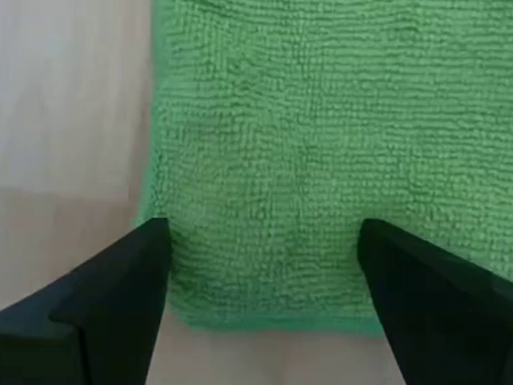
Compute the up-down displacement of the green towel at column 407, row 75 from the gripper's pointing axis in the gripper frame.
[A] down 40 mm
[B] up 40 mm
B
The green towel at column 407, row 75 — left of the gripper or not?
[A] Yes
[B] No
B
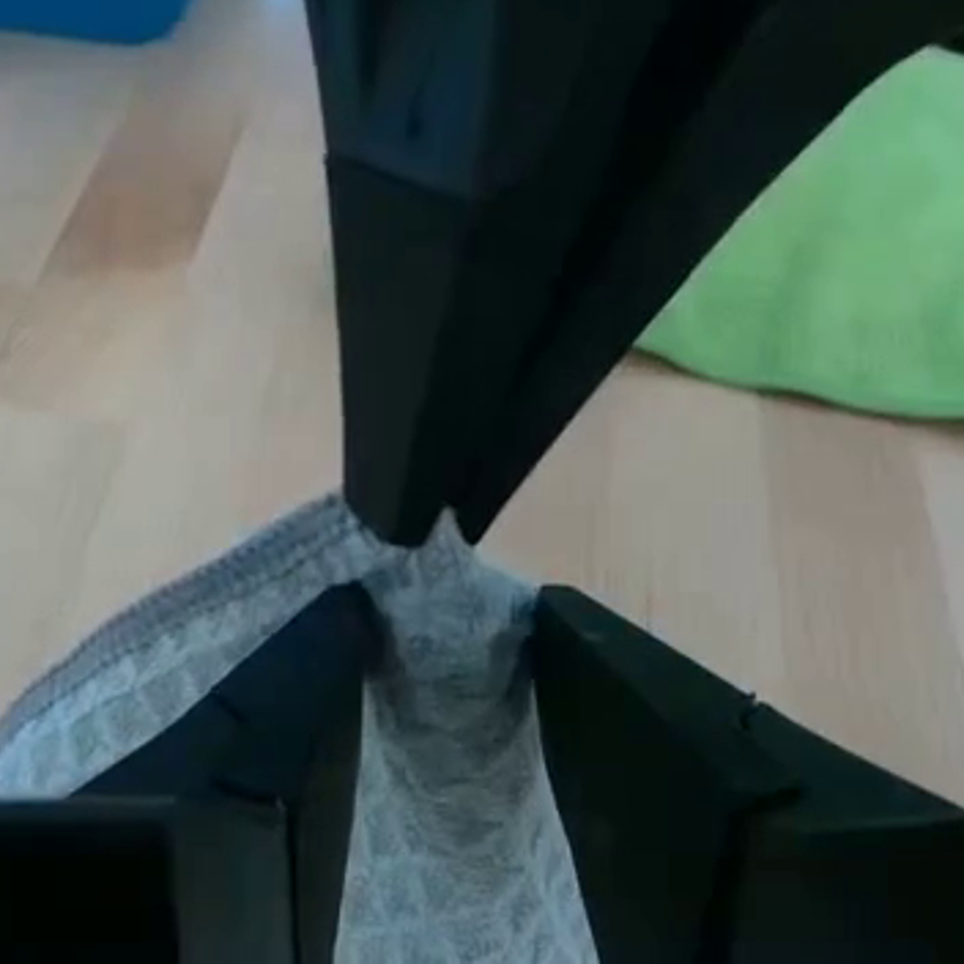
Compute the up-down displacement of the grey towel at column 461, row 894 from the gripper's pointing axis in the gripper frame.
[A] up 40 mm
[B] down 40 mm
B
